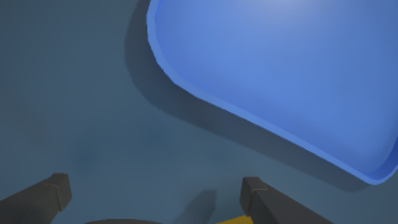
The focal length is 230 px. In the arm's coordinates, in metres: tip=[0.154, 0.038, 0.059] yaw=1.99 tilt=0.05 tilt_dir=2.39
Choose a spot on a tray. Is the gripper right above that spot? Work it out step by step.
Tray: at (297, 14)
Going straight down, the gripper lands at: (154, 174)
Gap right in the image ≈ 0.094 m
Gap up in the image ≈ 0.111 m
Image right, in the arm's axes = (cos(yaw), sin(yaw)) = (cos(1.99), sin(1.99)) = (-0.407, 0.913)
Image up, in the arm's axes = (-sin(yaw), cos(yaw)) = (-0.913, -0.407)
Move = gap right × image right + gap up × image up = 0.094 × (-0.407, 0.913) + 0.111 × (-0.913, -0.407) = (-0.140, 0.041) m
Goal = tip + move = (0.154, 0.038) + (-0.140, 0.041) = (0.014, 0.079) m
Distance to move = √((-0.140)² + 0.041²) = 0.146 m
Lined up (within 0.02 m)? 0.146 ≥ 0.02, so no
